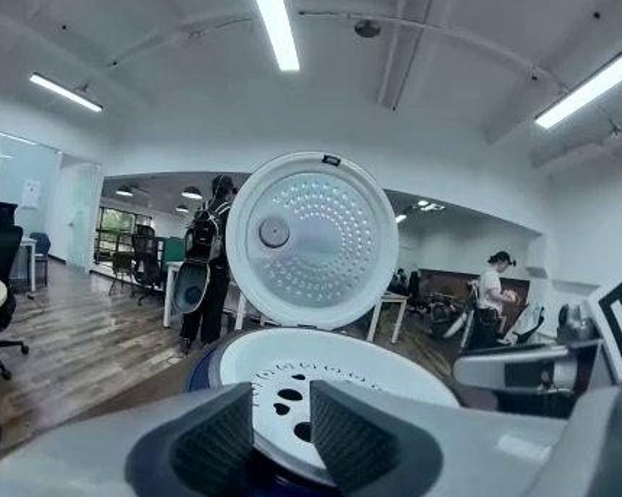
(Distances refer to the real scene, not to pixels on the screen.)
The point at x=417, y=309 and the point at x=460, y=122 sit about 3.99 m from each other.
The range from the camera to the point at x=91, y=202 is 3.13 m.
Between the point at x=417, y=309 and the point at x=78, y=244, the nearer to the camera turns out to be the point at x=78, y=244.
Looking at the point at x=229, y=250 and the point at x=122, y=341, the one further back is the point at x=122, y=341.
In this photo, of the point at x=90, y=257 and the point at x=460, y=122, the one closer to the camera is the point at x=460, y=122.
